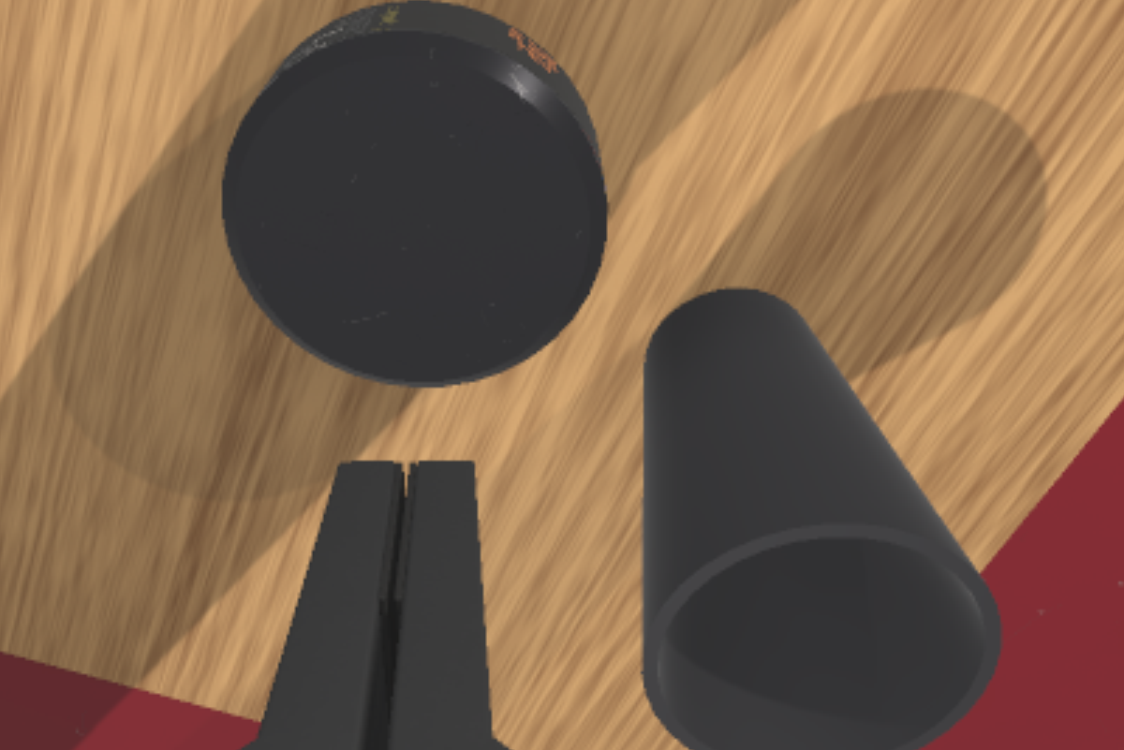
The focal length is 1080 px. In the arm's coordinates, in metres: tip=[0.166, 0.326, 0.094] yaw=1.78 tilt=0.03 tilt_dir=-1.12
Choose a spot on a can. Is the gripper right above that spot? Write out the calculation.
Can: at (417, 195)
Going straight down, the gripper lands at: (466, 159)
Gap right in the picture ~ -0.010 m
Gap up in the picture ~ -0.008 m
Picture right, in the arm's axes = (cos(yaw), sin(yaw)) = (cos(1.78), sin(1.78)) = (-0.208, 0.978)
Picture up, in the arm's axes = (-sin(yaw), cos(yaw)) = (-0.978, -0.208)
Move = gap right * picture right + gap up * picture up = -0.010 * (-0.208, 0.978) + (-0.008) * (-0.978, -0.208) = (0.010, -0.008) m
Goal = tip + move = (0.166, 0.326) + (0.010, -0.008) = (0.176, 0.318) m
Distance to move = sqrt(0.010**2 + (-0.008)**2) = 0.013 m
Lined up (within 0.02 m)? 0.013 < 0.02, so yes
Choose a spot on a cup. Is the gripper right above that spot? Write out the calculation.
Cup: at (807, 613)
Going straight down, the gripper lands at: (466, 159)
Gap right in the picture ~ 0.077 m
Gap up in the picture ~ -0.095 m
Picture right, in the arm's axes = (cos(yaw), sin(yaw)) = (cos(1.78), sin(1.78)) = (-0.208, 0.978)
Picture up, in the arm's axes = (-sin(yaw), cos(yaw)) = (-0.978, -0.208)
Move = gap right * picture right + gap up * picture up = 0.077 * (-0.208, 0.978) + (-0.095) * (-0.978, -0.208) = (0.077, 0.095) m
Goal = tip + move = (0.166, 0.326) + (0.077, 0.095) = (0.243, 0.421) m
Distance to move = sqrt(0.077**2 + 0.095**2) = 0.122 m
Lined up (within 0.02 m)? 0.122 >= 0.02, so no
